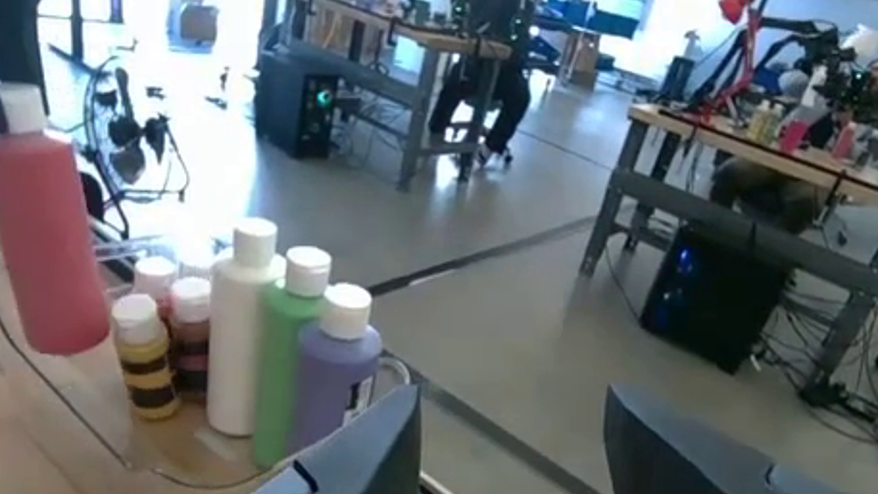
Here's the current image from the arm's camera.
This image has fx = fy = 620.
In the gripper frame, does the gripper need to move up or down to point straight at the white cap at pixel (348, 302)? In the end effector's frame, the vertical direction toward the white cap at pixel (348, 302) is down.
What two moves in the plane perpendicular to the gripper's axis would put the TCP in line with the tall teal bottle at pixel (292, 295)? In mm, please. To line the gripper up with the tall teal bottle at pixel (292, 295) in its own frame, it should move 119 millimeters to the left and 71 millimeters down.
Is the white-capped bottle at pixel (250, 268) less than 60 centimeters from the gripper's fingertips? Yes
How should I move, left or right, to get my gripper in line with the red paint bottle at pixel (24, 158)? My answer: left.
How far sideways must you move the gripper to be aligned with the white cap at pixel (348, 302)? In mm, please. Something like 78 millimeters to the left.
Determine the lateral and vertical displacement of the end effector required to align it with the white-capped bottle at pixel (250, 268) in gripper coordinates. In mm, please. It's 153 millimeters to the left and 61 millimeters down.
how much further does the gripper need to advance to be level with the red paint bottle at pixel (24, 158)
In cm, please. 25.2 centimeters.
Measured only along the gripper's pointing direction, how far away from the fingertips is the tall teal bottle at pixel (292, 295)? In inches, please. About 10.6 inches, forward only.
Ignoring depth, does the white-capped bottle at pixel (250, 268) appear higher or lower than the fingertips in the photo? The white-capped bottle at pixel (250, 268) is higher in the photo.
